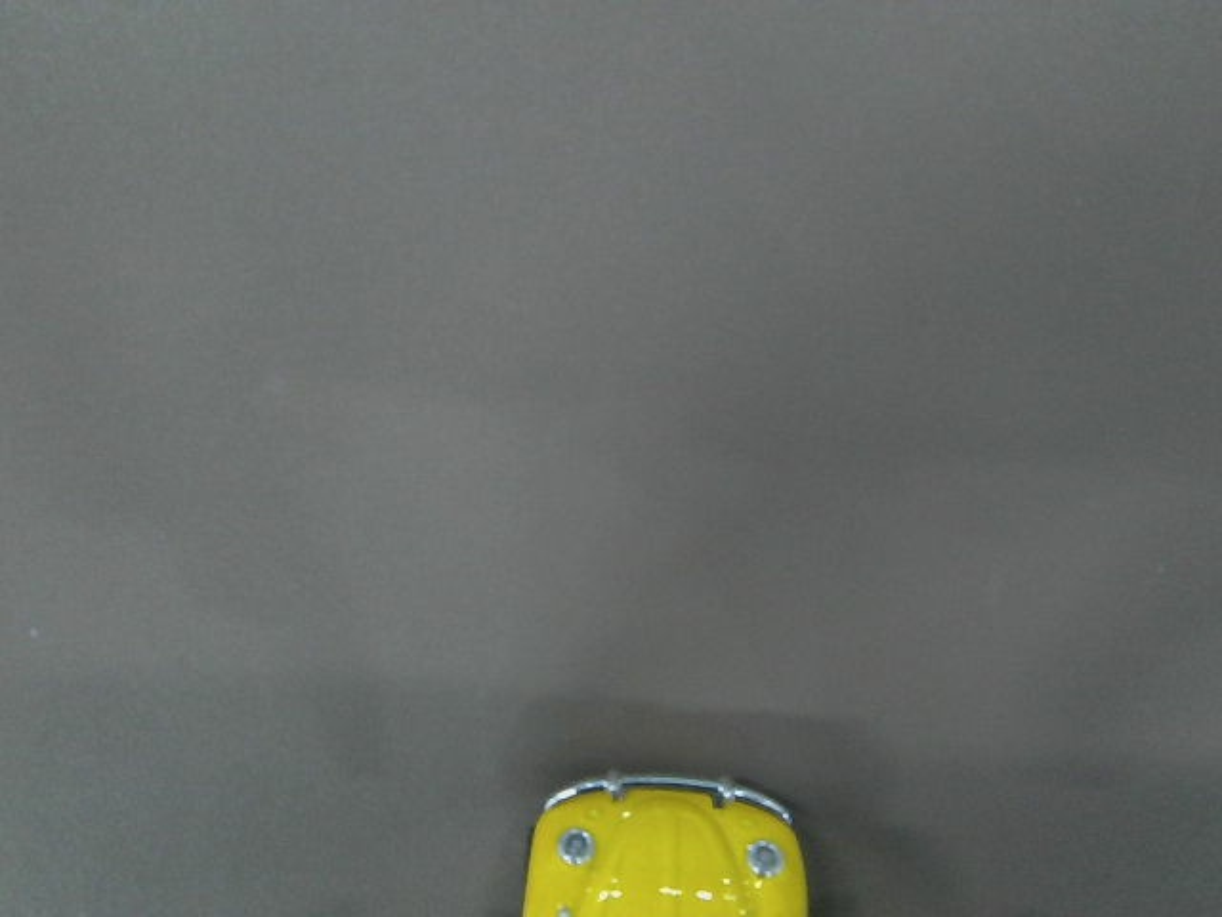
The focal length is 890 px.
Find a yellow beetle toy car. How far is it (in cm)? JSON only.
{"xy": [638, 845], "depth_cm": 14.2}
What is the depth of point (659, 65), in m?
0.146
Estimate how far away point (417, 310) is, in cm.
15.1
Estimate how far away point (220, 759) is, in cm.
16.4
